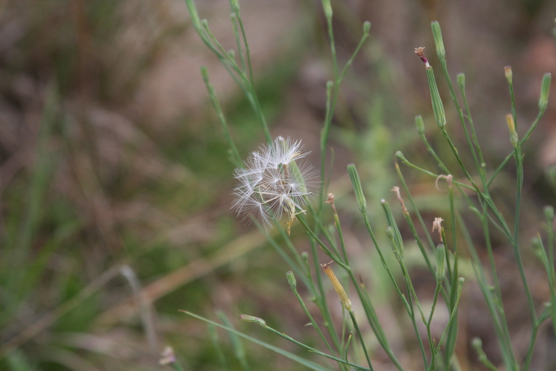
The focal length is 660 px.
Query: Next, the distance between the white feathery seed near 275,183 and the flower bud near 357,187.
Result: ~1.1 in
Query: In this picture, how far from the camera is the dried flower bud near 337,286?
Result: ~7.4 in
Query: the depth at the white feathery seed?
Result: ~7.9 in
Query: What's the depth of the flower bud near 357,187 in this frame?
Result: ~7.2 in
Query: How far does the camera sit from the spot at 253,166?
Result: ~8.2 in
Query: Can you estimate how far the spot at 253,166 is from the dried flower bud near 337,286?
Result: ~1.8 in
